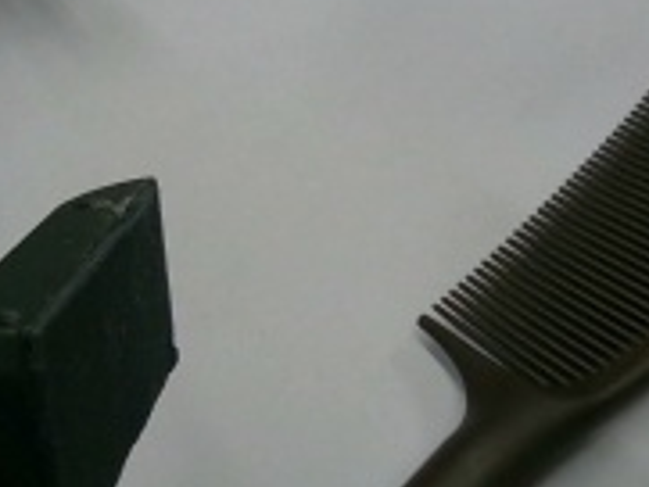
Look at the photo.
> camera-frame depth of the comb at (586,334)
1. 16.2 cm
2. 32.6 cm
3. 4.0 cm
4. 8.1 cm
1
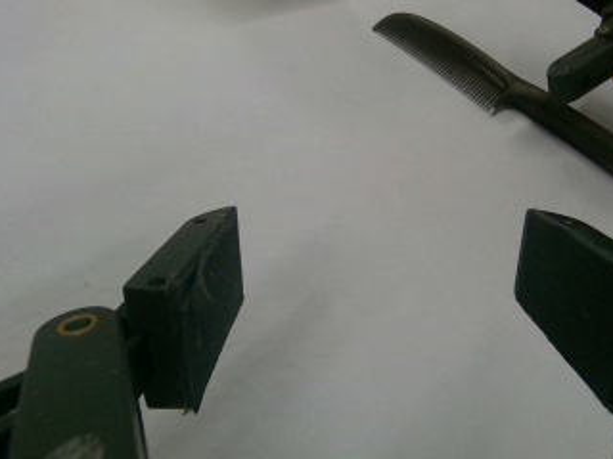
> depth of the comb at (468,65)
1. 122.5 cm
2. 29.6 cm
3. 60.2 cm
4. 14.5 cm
2
